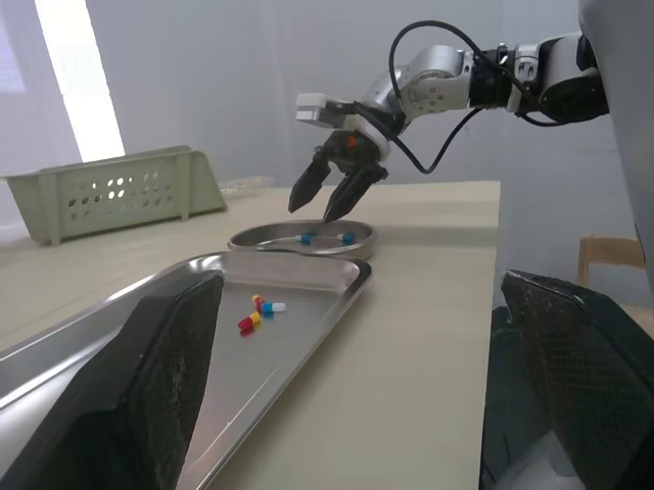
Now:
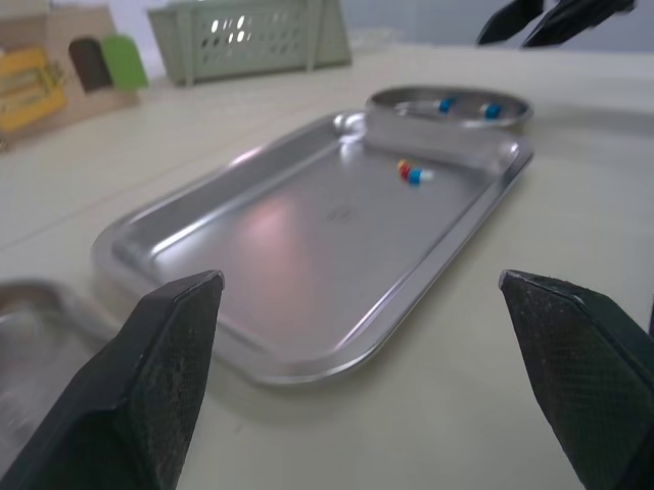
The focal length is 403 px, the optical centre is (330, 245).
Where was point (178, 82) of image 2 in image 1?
[43, 242]
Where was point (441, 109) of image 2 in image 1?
[303, 242]
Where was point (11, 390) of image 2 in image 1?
out of view
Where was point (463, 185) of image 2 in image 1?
[314, 309]
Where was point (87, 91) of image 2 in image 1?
out of view
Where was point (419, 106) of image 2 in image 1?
[280, 241]
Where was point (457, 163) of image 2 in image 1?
[310, 289]
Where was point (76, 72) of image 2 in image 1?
out of view
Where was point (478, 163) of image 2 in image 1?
[327, 286]
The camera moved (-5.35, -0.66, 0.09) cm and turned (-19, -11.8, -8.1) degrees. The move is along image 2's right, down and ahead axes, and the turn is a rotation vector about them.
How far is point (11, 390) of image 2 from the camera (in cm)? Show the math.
Match in image 1: out of view, so can't triangulate
Depth by eye ≈ 19.9 cm
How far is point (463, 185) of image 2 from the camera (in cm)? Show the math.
Match in image 1: (314, 309)
Lens distortion: small
Corrected for the turn = (314, 309) rotated by (19, 11.8, 8.1) degrees = (399, 177)
Disparity in x = 399 − 463 = -64 px
Pixels from centre = 399 − 330 = 69 px
Depth = (focal length × move right − pixels from centre × move ahead) / disparity = (403 × (-5.35) − 69 × 0.09) / (-64) = (-2156.05 − 6.21) / (-64) = -2162.26 / (-64) = 33.8 cm
